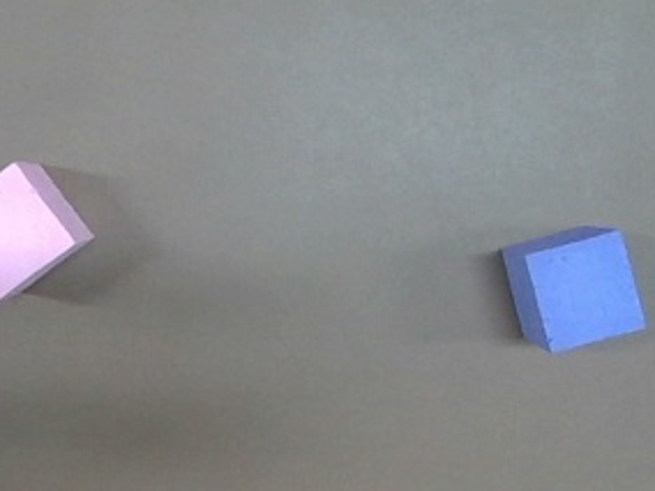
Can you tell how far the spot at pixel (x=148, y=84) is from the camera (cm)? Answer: around 56.9 cm
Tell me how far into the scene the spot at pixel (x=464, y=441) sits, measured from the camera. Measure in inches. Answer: around 23.5 in
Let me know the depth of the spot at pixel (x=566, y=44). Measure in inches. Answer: around 22.9 in
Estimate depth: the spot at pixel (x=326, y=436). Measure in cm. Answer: around 59.1 cm
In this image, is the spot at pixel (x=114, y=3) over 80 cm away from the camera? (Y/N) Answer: N
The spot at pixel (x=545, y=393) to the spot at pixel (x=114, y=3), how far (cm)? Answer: around 37.5 cm
